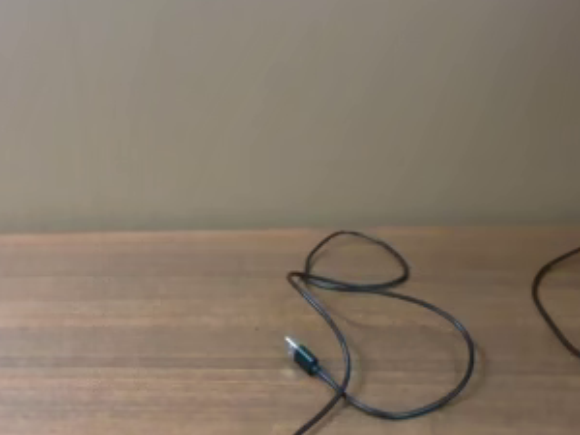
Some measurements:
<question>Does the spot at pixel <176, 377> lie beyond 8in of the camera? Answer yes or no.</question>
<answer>Yes</answer>
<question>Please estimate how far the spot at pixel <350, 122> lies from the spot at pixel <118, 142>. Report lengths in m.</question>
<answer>About 0.228m</answer>
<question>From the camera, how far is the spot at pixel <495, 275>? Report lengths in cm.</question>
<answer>About 52.7cm</answer>
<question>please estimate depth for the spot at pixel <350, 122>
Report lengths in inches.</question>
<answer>About 23.9in</answer>
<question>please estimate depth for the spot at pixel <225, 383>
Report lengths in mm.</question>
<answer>About 408mm</answer>
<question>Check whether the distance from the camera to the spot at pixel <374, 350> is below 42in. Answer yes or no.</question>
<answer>Yes</answer>
